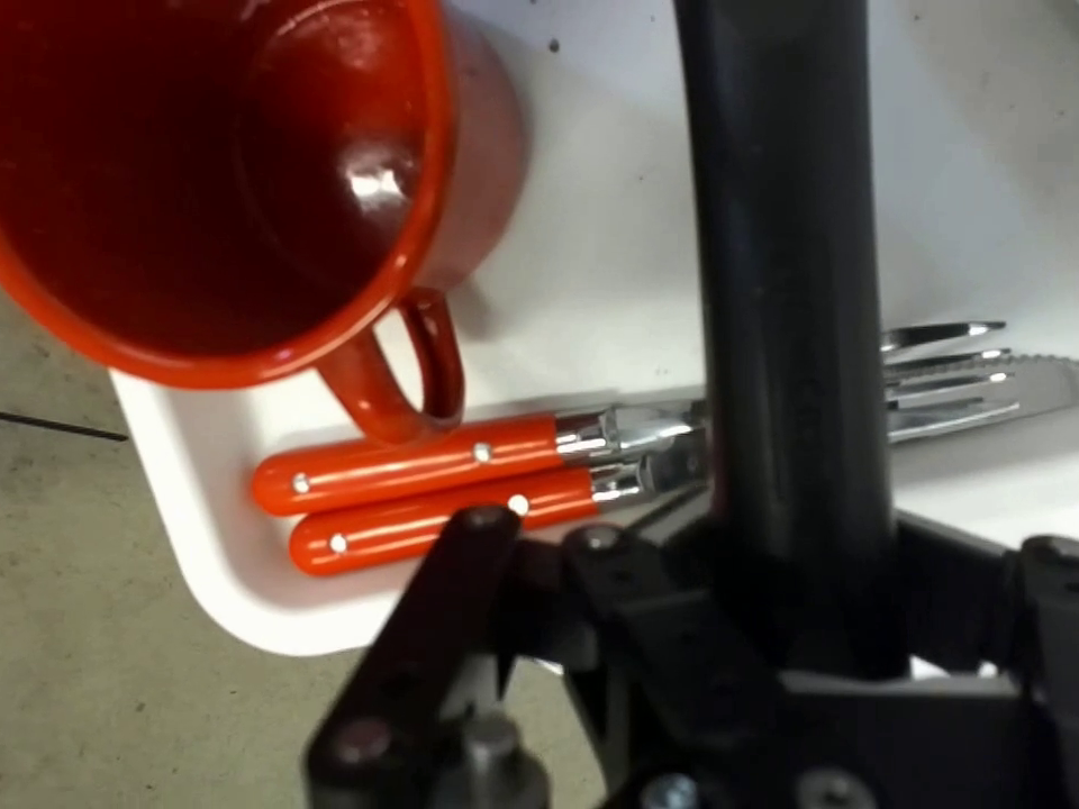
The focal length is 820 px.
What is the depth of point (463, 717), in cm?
9.8
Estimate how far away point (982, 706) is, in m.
0.096
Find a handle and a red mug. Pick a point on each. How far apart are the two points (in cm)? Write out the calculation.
Handle: pixel (359, 473), depth ~ 22.1 cm
Red mug: pixel (233, 164), depth ~ 21.3 cm
Difference in the image plane ~ 8.6 cm
Depth difference = 22.1 - 21.3 = 0.8 cm
Distance = sqrt(difference in the image plane**2 + depth difference**2) = sqrt(8.6**2 + 0.8**2) = 8.6 cm
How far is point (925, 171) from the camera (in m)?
0.199
